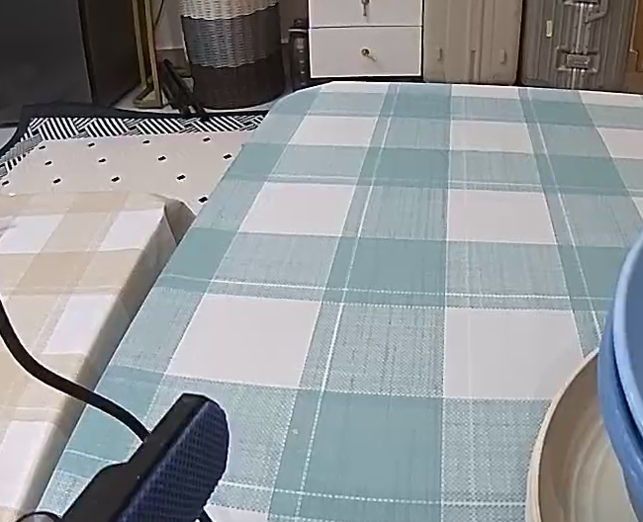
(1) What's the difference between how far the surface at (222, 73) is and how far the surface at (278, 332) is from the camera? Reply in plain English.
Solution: How much farther the surface at (222, 73) is than the surface at (278, 332) from the camera: 1.849 m.
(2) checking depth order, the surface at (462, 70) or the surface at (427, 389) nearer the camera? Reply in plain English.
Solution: Between the surface at (462, 70) and the surface at (427, 389), the one that comes first in depth is the surface at (427, 389).
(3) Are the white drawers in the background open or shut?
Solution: Shut
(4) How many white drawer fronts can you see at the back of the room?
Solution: You can see two white drawer fronts.
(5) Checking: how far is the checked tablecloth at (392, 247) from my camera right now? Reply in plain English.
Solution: From the viewpoint of this photo, the checked tablecloth at (392, 247) is 0.502 m away.
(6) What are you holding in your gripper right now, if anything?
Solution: You don't appear to be holding anything.
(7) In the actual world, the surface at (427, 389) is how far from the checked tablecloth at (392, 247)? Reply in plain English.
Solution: The straight-line distance between the surface at (427, 389) and the checked tablecloth at (392, 247) is 0.161 m.
